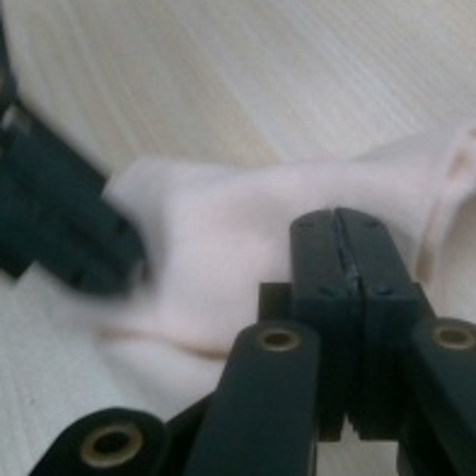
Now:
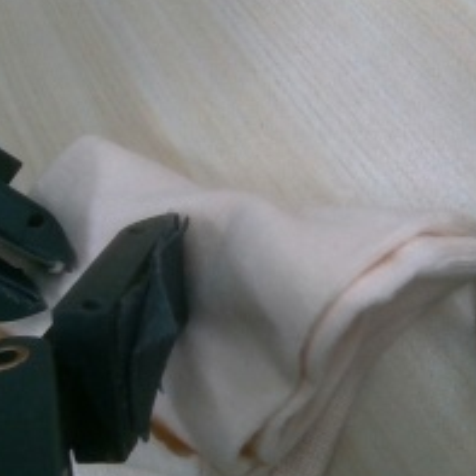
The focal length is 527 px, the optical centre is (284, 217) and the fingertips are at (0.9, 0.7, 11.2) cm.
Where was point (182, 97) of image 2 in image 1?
[269, 95]
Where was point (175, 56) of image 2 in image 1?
[260, 61]
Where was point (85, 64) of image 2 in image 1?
[179, 69]
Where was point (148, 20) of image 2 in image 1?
[235, 32]
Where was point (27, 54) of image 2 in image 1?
[126, 62]
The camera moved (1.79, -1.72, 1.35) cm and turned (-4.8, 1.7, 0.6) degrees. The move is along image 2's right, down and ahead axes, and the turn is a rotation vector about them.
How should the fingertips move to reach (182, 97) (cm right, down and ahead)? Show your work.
Same point in image 1: (269, 95)
Lens distortion: small
Corrected for the turn = (269, 95) rotated by (4.8, -1.7, -0.6) degrees = (251, 48)
Shift in x = 251 - 182 = 69 px
Pixels from centre = 251 - 284 = -33 px
Depth = (focal length * move right - pixels from centre * move ahead) / shift = (527 * 1.79 - (-33) * 1.35) / 69 = (943.33 - (-44.55)) / 69 = 987.88 / 69 = 14.3 cm
Right of the camera = (x - centre x) * depth / focal length = (182 - 284) * 14.3 / 527 = -2.8 cm
Down from the camera = (y - centre y) * depth / focal length = (97 - 217) * 14.3 / 527 = -3.3 cm
Offset = (right, down, depth) - fingertips = (-2.8, -3.3, 14.3) - (0.9, 0.7, 11.2) = (-3.7, -4.0, 3.1) cm
Between the fingers? no
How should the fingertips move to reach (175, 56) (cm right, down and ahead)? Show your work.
Same point in image 1: (260, 61)
Lens distortion: small
Corrected for the turn = (260, 61) rotated by (4.8, -1.7, -0.6) degrees = (241, 12)
Shift in x = 241 - 175 = 66 px
Pixels from centre = 241 - 284 = -43 px
Depth = (focal length * move right - pixels from centre * move ahead) / shift = (527 * 1.79 - (-43) * 1.35) / 66 = (943.33 - (-58.05)) / 66 = 1001.38 / 66 = 15.2 cm
Right of the camera = (x - centre x) * depth / focal length = (175 - 284) * 15.2 / 527 = -3.1 cm
Down from the camera = (y - centre y) * depth / focal length = (56 - 217) * 15.2 / 527 = -4.6 cm
Offset = (right, down, depth) - fingertips = (-3.1, -4.6, 15.2) - (0.9, 0.7, 11.2) = (-4.0, -5.3, 4.0) cm
Between the fingers? no
